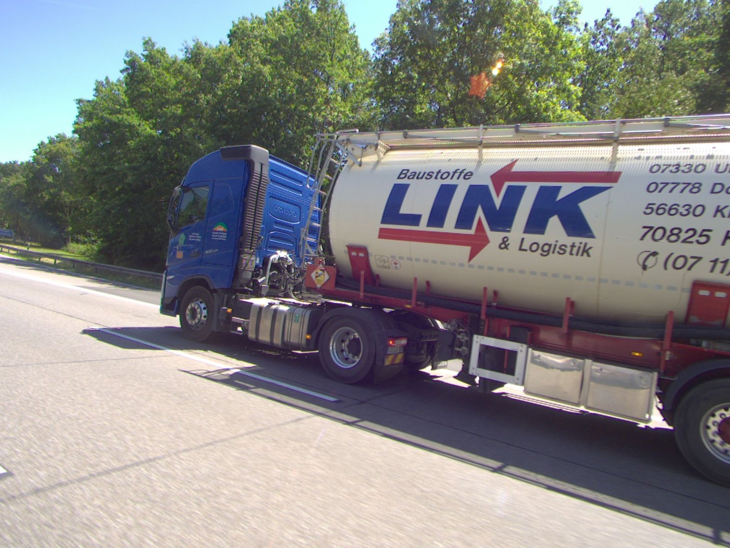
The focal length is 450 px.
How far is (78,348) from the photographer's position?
7.06 metres

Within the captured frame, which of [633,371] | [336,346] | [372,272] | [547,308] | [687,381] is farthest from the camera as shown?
[372,272]

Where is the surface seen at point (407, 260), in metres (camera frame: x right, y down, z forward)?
(0.63, -0.20, 6.56)

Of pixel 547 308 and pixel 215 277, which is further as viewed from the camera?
pixel 215 277

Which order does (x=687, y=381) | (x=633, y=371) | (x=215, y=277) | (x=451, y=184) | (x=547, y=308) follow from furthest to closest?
(x=215, y=277) → (x=451, y=184) → (x=547, y=308) → (x=633, y=371) → (x=687, y=381)

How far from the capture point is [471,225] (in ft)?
19.4

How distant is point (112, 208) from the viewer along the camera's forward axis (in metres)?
29.8

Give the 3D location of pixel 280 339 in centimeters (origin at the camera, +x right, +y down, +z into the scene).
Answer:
(-140, 105, 756)

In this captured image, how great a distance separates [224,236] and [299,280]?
5.20 ft

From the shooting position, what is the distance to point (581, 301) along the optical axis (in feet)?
17.9

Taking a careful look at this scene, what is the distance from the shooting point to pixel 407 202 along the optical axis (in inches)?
254

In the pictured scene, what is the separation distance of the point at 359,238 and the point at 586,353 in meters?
3.76

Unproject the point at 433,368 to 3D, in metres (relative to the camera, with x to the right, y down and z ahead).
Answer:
(0.96, 1.26, 6.18)

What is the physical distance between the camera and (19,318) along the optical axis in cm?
911

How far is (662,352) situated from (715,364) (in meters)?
0.51

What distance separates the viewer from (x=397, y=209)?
21.4 ft

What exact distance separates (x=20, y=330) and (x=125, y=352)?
2.31 meters

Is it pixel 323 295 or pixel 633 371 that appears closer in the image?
pixel 633 371

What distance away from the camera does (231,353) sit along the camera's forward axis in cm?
809

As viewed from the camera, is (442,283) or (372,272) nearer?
(442,283)

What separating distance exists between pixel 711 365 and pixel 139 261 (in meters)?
40.9

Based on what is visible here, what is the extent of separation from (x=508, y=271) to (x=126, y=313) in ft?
33.3

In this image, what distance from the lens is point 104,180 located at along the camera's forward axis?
30.7 meters
